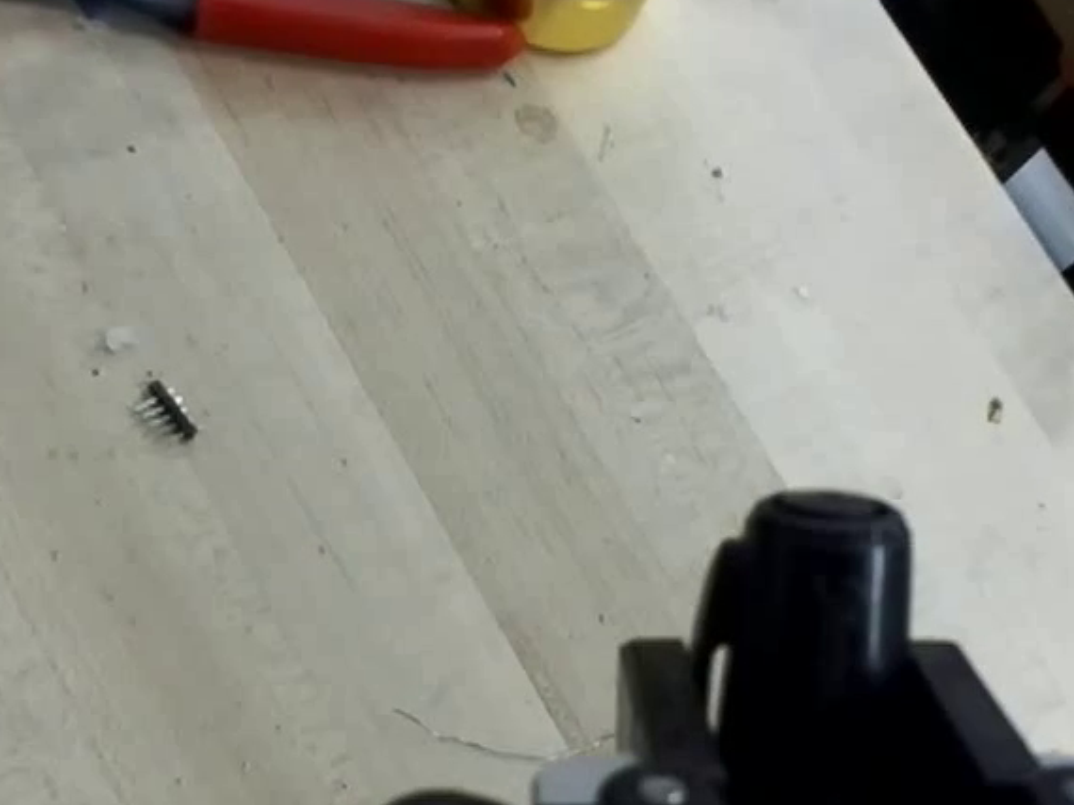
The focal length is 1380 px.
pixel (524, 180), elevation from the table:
0.0 cm
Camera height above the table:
28.5 cm
